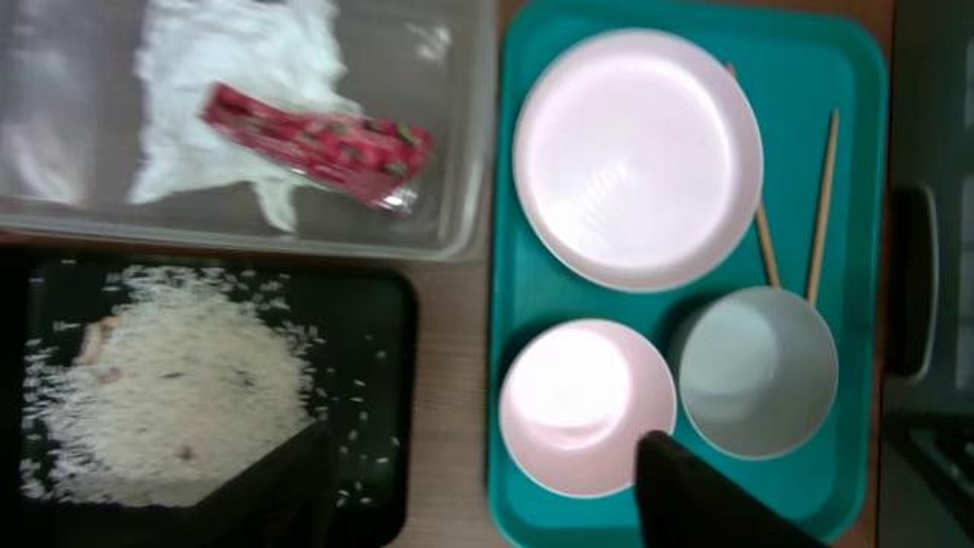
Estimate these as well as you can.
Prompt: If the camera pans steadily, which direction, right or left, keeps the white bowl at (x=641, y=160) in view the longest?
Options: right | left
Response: right

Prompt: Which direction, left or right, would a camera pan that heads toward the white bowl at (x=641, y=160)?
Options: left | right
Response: right

